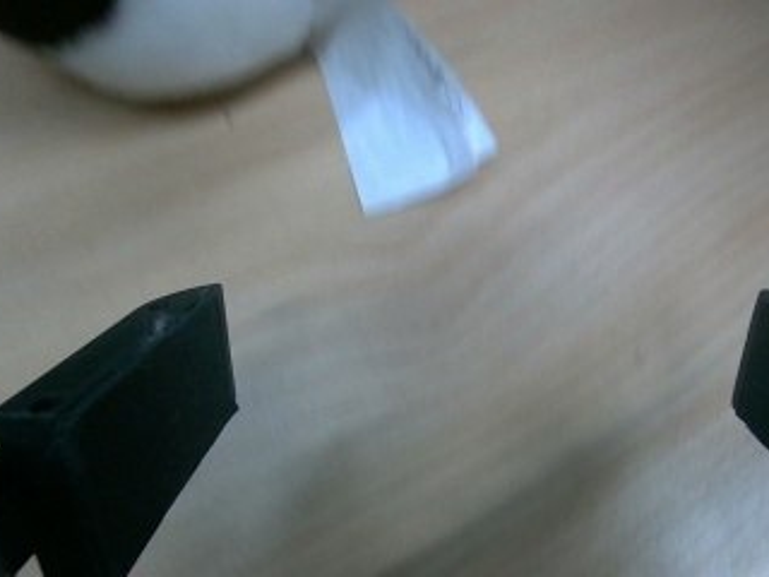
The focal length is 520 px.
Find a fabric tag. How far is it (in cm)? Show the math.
Location: (419, 138)
Edges: (338, 117), (456, 78)
Span in pixels = √((456 - 338)² + (117 - 78)²) = 124 px
Actual span ≈ 4.0 cm
Depth = focal length · actual span / span in pixels = 520 · 4.0 / 124 = 16.8 cm
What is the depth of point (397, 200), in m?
0.154
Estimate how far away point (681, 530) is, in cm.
11.4
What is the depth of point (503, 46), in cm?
18.4
